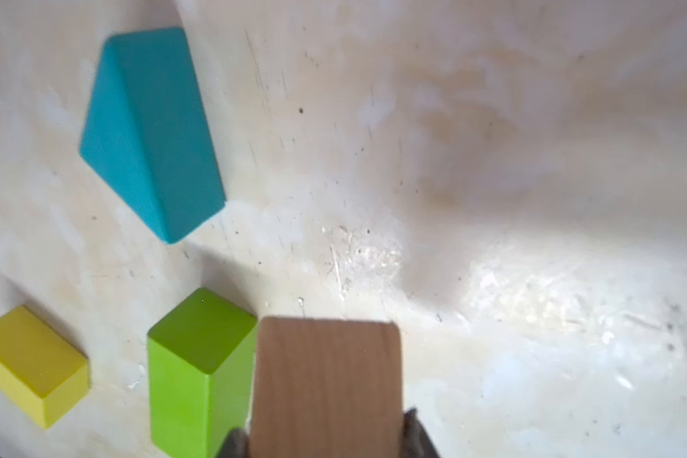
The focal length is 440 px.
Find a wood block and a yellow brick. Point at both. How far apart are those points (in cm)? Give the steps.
Wood block: pixel (327, 426), depth ≈ 8.4 cm
Yellow brick: pixel (37, 368), depth ≈ 24.3 cm
Difference across the image ≈ 16.3 cm
Depth difference = 24.3 - 8.4 = 15.9 cm
Distance = √(difference across the image² + depth difference²) = √(16.3² + 15.9²) = 22.8 cm
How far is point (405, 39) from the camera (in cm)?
10.9
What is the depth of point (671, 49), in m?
0.087
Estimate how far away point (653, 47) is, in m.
0.088
